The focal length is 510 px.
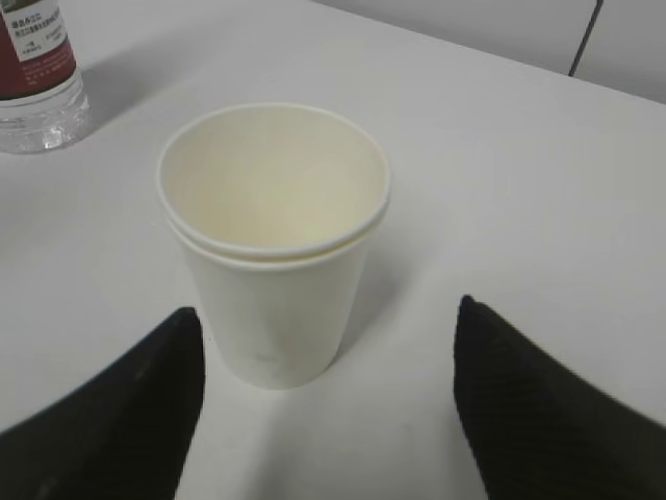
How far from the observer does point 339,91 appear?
367 mm

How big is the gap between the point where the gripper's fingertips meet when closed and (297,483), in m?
0.071

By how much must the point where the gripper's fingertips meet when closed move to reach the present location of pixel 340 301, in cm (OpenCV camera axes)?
(0.3, -0.2, 4.8)

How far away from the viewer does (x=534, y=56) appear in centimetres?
44.9

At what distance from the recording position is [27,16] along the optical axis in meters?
0.248

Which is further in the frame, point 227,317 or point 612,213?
point 612,213

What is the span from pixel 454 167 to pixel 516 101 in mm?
106

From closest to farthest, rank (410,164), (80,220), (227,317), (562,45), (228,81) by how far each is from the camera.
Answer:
(227,317) < (80,220) < (410,164) < (228,81) < (562,45)

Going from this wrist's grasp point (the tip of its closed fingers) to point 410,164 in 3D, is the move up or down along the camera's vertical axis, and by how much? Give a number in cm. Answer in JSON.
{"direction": "up", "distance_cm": 6.5}

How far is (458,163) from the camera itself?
0.307m

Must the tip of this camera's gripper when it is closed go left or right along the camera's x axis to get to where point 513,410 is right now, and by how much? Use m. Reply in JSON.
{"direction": "right", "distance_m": 0.032}

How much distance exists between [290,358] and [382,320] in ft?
0.175

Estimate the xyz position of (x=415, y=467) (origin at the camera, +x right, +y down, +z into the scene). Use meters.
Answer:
(0.027, 0.078, 0.170)

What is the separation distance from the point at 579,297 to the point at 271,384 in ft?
0.469

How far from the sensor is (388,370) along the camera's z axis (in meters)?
0.197

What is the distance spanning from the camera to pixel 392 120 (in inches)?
13.43

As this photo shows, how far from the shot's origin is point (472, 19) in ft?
1.492

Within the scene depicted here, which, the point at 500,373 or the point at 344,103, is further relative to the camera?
the point at 344,103

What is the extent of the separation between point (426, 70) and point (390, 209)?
0.180 metres

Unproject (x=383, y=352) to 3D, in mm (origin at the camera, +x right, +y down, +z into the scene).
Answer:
(19, 48, 203)

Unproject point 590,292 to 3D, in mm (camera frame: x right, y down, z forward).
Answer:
(116, 28, 234)

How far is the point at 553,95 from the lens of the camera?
0.381 m

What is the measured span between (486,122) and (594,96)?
0.338 ft

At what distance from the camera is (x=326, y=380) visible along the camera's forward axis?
0.192 meters

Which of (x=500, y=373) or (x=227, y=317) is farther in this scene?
(x=227, y=317)

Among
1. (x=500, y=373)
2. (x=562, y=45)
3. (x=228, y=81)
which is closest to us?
(x=500, y=373)

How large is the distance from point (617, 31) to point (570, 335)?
307 millimetres
